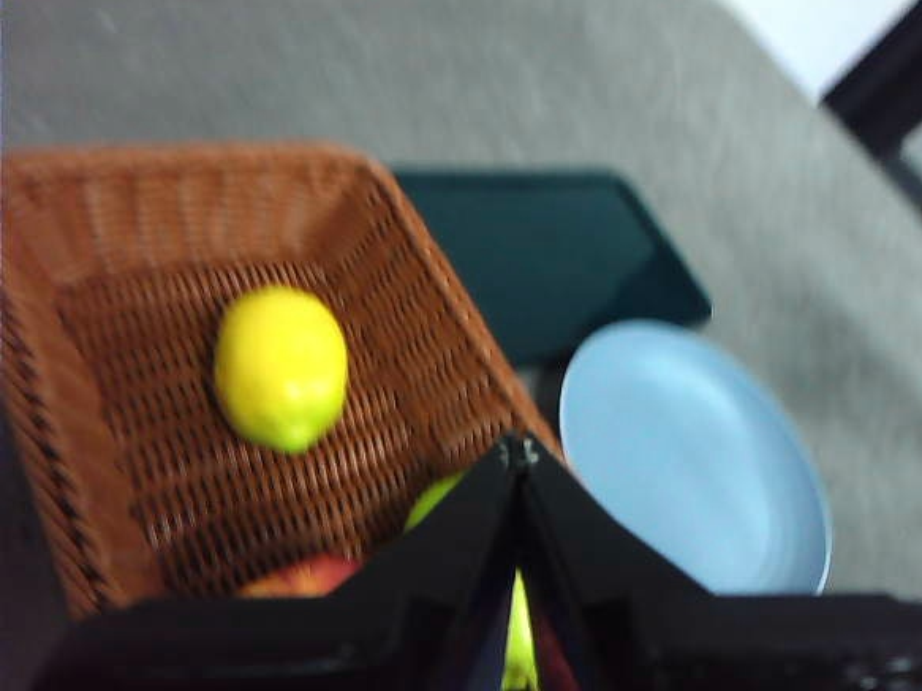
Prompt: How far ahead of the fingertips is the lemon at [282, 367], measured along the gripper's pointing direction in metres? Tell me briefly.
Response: 0.158 metres ahead.

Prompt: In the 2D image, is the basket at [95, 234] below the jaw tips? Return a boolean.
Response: False.

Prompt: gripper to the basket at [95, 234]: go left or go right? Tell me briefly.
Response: Easy: left.

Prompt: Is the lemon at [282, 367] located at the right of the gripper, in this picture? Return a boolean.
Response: False

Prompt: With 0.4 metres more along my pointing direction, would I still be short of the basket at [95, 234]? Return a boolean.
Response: False

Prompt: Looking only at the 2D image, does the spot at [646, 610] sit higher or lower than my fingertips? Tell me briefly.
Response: In the 2D image, the spot at [646, 610] appears lower than the fingertips.

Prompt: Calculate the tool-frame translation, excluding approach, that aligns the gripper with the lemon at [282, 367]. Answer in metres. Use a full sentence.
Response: It's 0.098 metres to the left and 0.055 metres down in the gripper's frame.

